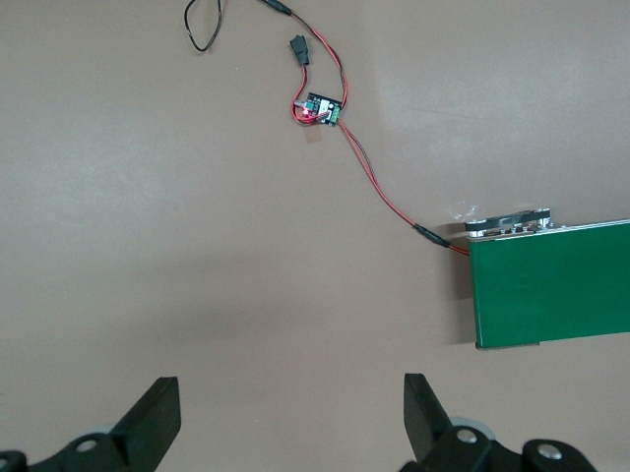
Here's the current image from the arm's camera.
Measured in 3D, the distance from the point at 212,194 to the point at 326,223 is 7in.
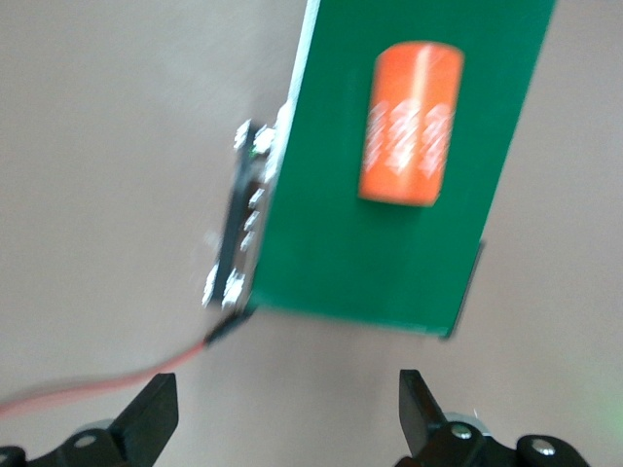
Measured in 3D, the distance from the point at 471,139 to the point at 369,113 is 3in.
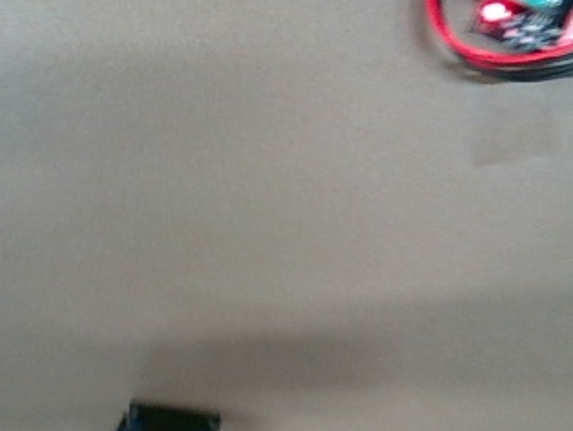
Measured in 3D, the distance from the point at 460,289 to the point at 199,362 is 3in.
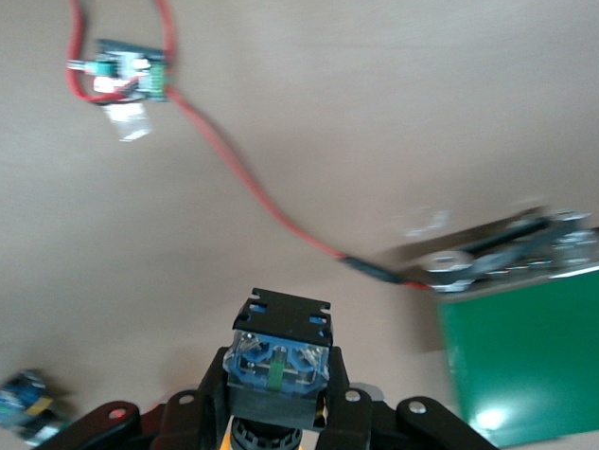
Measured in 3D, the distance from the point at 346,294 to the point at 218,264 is 5in.
